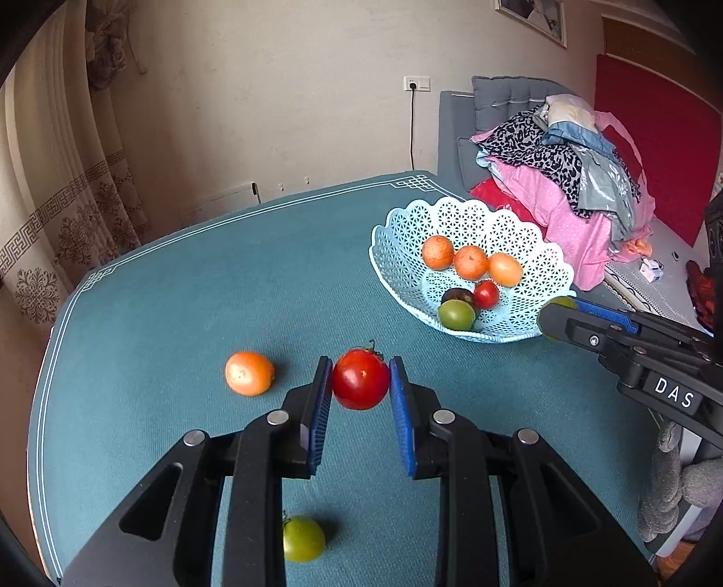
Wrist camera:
70 centimeters — is the cream wall @ x=280, y=90 closer than that to the camera? True or false?
=> false
200 centimeters — is the socket @ x=420, y=81 closer than that to the camera? True or false?
=> true
58 centimeters — is the point at x=312, y=239 closer than that to the camera? True or false?
=> true
77 centimeters — is the point at x=499, y=180 closer than that to the camera? True or false?
=> false
40 centimeters — is the point at x=546, y=228 closer than that to the camera? True or false?
=> false
60 centimeters — is the point at x=243, y=84 closer than that to the camera? True or false?
=> false
Find the depth of the point at x=450, y=158. Reply in plain English.
=> The depth is 146.3 centimeters.
